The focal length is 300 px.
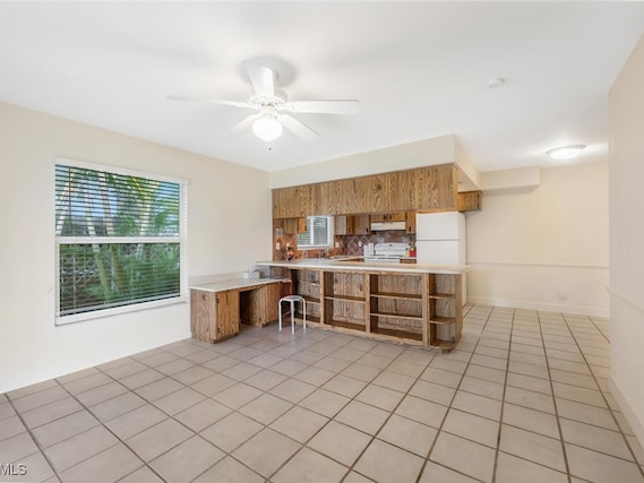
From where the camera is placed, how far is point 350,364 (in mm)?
3169

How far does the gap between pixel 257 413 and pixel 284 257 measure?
11.9ft

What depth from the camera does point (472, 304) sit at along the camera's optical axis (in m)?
5.98

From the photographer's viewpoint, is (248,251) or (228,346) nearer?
(228,346)

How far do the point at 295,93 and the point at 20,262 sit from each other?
2.95m

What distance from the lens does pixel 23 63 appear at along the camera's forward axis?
6.64 ft

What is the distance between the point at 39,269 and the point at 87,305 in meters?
0.60

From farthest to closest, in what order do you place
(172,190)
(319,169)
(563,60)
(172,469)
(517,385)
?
(319,169), (172,190), (517,385), (563,60), (172,469)

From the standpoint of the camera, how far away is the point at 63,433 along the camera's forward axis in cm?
200

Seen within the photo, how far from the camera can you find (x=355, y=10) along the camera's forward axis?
1.63 metres

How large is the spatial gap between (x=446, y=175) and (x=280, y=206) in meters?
2.84

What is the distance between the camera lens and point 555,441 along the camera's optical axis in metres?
2.00

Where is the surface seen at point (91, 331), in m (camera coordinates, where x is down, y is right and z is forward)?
(0.97, -2.48, 3.08)

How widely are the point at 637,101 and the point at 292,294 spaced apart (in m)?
4.31

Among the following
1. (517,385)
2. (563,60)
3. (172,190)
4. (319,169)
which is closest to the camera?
(563,60)

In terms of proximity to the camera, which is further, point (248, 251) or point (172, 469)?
point (248, 251)

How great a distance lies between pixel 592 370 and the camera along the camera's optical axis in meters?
3.04

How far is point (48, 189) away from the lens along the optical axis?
9.21 ft

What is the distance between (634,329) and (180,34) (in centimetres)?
351

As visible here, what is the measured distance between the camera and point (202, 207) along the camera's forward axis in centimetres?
419

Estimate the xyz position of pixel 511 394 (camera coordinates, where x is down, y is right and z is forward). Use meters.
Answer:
(1.30, 1.60, 2.59)

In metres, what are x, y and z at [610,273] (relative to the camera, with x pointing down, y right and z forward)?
(0.27, 2.46, 2.64)
